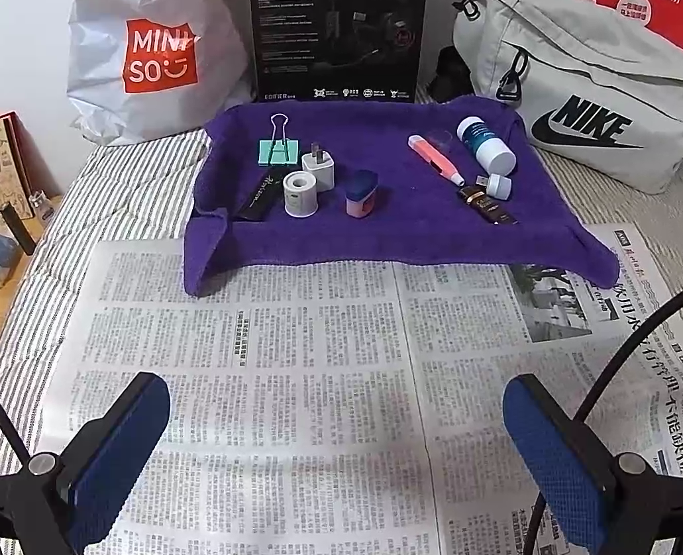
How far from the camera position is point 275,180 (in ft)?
1.232

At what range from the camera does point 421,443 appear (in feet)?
0.770

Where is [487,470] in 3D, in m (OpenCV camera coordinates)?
(0.091, 0.121, 0.221)

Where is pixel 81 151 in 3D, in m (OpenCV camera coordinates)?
(-0.486, -0.230, 0.622)

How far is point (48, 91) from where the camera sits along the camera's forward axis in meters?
0.520

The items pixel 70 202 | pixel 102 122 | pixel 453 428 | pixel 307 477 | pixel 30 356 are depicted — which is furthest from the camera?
pixel 102 122

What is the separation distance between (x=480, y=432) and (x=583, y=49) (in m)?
0.442

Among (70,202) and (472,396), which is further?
(70,202)

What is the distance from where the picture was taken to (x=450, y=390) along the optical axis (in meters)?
0.260

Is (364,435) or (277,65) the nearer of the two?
(364,435)

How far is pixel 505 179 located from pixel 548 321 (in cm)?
15.1

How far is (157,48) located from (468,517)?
0.494m

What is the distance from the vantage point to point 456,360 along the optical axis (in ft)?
0.902

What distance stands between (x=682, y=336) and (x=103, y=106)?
2.206 feet

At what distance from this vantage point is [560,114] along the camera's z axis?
1.303 feet

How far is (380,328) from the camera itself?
0.960 ft

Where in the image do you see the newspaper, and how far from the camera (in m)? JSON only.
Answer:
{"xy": [291, 398], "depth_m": 0.255}

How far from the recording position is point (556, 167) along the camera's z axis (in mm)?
433
